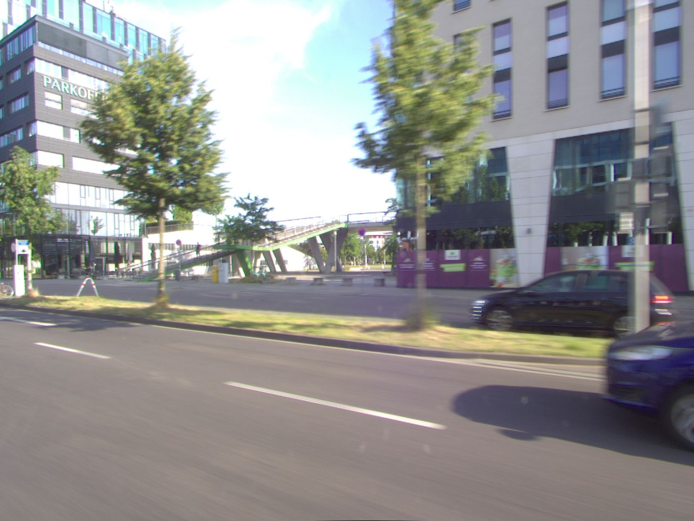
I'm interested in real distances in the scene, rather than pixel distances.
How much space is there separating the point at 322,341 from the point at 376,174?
3.99 m

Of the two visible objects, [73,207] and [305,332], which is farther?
[73,207]

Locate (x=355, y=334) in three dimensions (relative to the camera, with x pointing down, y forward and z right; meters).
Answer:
(1.51, 9.01, 0.18)

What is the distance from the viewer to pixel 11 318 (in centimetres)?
1338

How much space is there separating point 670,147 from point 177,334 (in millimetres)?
10356

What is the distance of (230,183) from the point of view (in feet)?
51.1

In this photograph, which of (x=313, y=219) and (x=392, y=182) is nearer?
(x=392, y=182)

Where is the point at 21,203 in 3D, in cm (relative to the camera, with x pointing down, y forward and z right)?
(-248, 2003, -1469)

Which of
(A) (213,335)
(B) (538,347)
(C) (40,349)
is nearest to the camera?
(B) (538,347)

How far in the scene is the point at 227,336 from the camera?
9819 mm

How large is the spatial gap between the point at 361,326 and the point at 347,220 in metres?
45.6

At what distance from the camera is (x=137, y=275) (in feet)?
136

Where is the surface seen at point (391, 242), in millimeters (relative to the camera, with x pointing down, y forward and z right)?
(-1695, 42305, 4514)

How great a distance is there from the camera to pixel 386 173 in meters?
9.73

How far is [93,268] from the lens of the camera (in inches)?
2167

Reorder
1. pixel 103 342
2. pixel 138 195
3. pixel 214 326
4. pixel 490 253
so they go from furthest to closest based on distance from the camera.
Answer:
pixel 490 253 > pixel 138 195 > pixel 214 326 > pixel 103 342

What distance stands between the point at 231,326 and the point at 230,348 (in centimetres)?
203

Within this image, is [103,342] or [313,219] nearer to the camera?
[103,342]

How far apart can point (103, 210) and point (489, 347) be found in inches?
2302

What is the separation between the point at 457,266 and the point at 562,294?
13.1 metres

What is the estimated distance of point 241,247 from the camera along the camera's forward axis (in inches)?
1637

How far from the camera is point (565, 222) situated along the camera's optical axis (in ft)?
62.9

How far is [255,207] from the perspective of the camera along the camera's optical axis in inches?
1339
